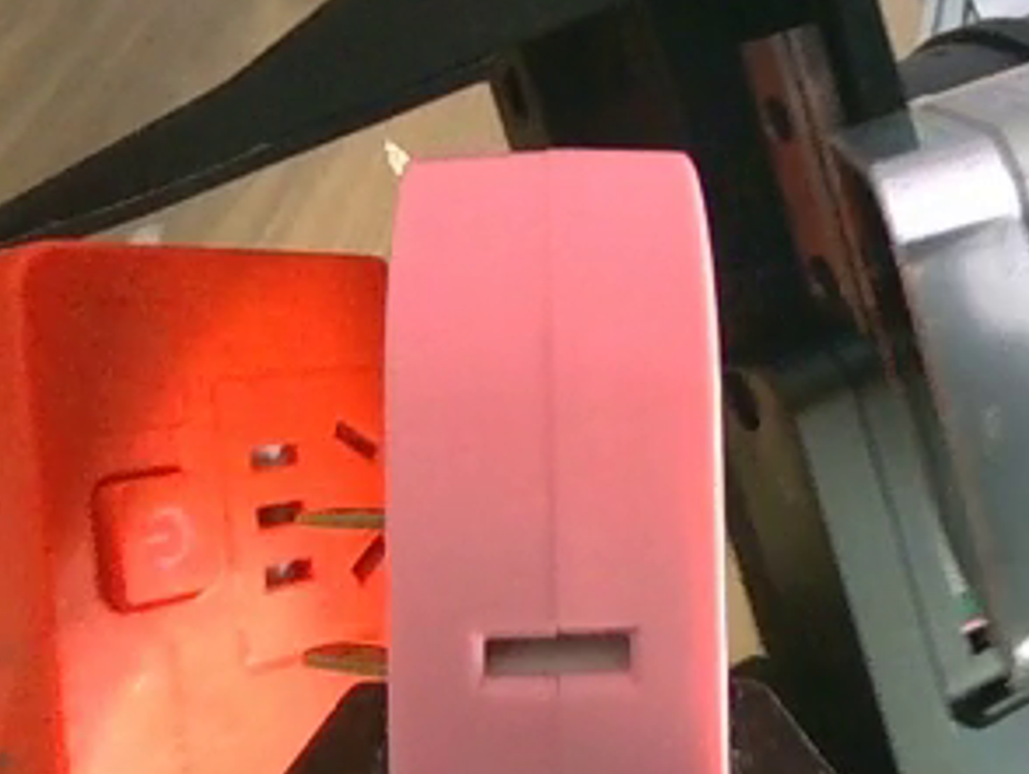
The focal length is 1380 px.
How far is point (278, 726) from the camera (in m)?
0.143
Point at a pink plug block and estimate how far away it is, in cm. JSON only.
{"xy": [554, 436], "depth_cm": 6.7}
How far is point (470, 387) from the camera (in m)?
0.068
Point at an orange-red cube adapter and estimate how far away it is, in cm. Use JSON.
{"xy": [19, 586], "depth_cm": 12.6}
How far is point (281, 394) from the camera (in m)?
0.152
